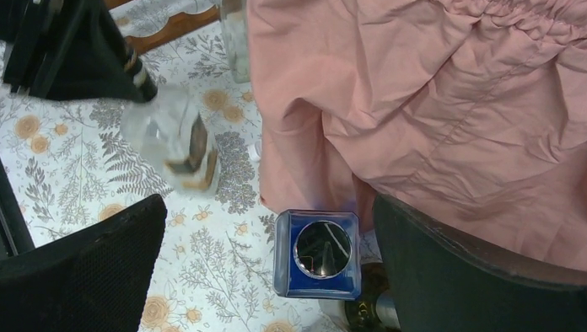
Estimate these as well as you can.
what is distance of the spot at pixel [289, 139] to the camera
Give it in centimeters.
~33 cm

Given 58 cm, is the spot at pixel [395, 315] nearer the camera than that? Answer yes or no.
yes

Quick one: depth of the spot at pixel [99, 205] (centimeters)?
~53 cm

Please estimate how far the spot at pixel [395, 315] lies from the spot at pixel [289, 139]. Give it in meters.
~0.17 m

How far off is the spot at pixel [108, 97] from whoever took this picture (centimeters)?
~29 cm

